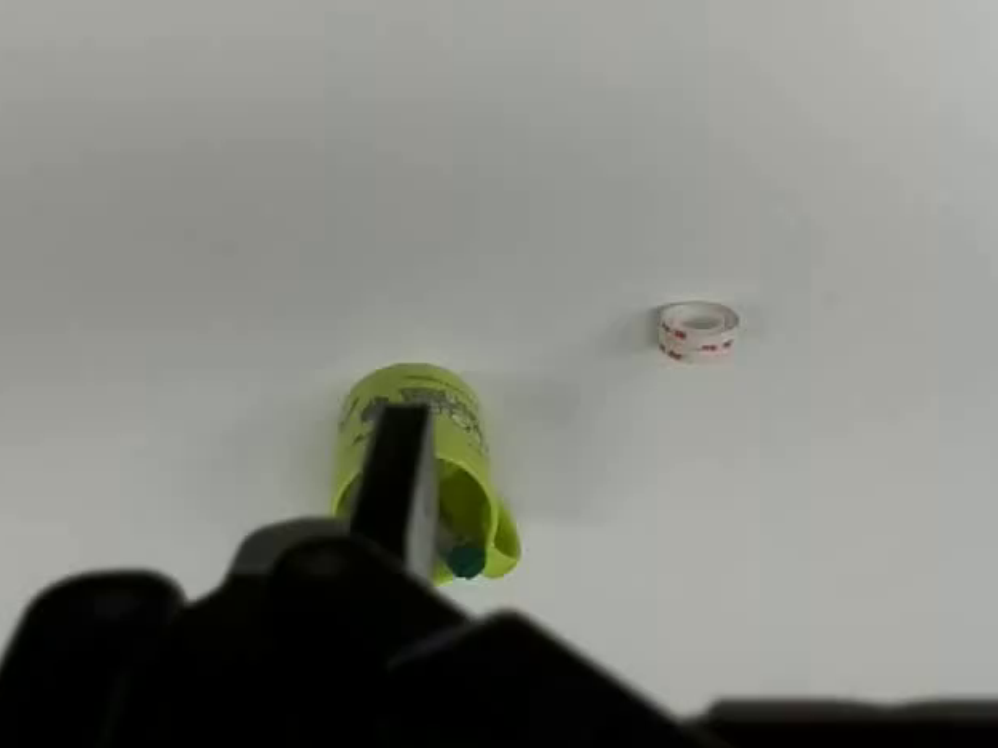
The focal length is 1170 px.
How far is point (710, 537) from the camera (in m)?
0.738
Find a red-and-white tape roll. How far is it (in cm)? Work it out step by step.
Location: (696, 323)
Opposite edges: (658, 331), (738, 331)
Size in pixels = 738 - 658 = 80 px
True size ~ 4.3 cm
Depth = focal length * true size / size in pixels = 1170 * 4.3 / 80 = 62.9 cm
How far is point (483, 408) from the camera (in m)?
0.680
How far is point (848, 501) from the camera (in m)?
0.737
